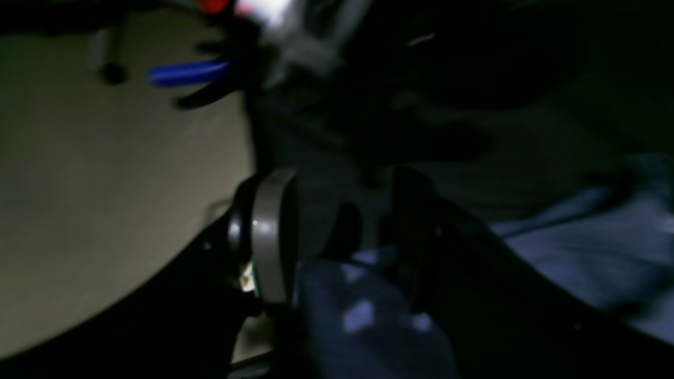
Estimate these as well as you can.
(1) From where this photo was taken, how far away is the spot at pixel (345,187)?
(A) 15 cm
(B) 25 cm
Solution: B
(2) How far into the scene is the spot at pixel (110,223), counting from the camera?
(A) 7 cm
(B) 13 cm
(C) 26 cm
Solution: C
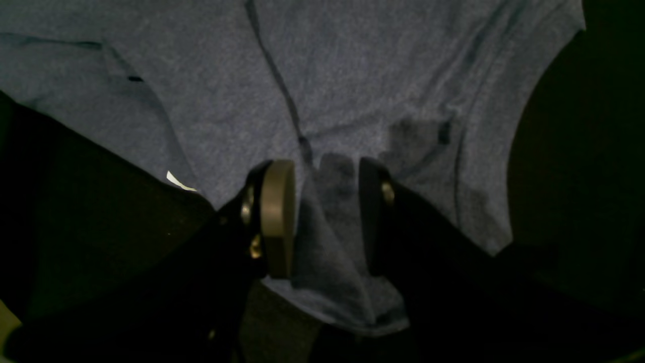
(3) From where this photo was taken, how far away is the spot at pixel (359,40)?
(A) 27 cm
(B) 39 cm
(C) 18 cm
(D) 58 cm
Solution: C
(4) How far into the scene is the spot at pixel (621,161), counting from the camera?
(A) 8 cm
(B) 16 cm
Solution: B
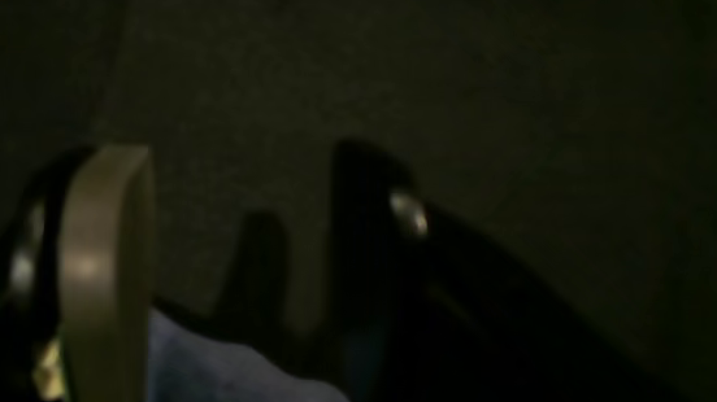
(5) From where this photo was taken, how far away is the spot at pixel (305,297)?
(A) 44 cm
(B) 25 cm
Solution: B
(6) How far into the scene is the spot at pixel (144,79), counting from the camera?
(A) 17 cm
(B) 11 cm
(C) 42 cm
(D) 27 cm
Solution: D
